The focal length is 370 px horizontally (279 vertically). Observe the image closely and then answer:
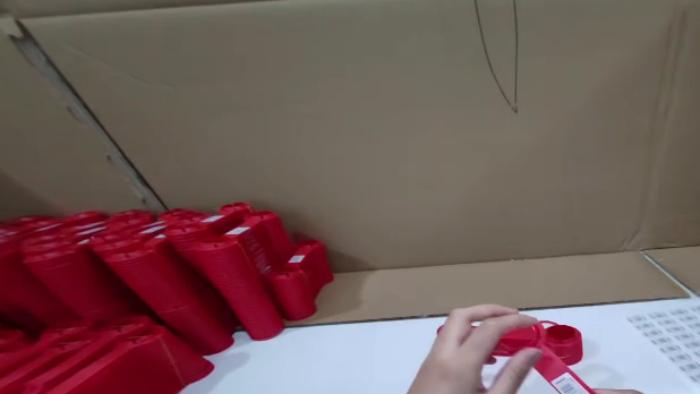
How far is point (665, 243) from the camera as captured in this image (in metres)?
0.480

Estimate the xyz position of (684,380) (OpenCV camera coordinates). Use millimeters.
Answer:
(281, 206, 208)

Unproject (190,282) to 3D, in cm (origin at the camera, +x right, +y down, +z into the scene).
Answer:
(-17.0, 13.1, 49.0)

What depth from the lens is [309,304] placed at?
527 mm

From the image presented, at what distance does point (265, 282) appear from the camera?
1.657ft

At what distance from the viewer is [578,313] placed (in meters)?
0.356

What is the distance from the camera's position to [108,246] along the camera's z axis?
1.616 ft

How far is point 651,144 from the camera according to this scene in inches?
17.41

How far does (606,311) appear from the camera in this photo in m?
0.343

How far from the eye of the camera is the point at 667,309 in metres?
0.313

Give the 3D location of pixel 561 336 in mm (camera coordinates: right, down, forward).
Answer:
(188, 169, 283)

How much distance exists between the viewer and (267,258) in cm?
54.5
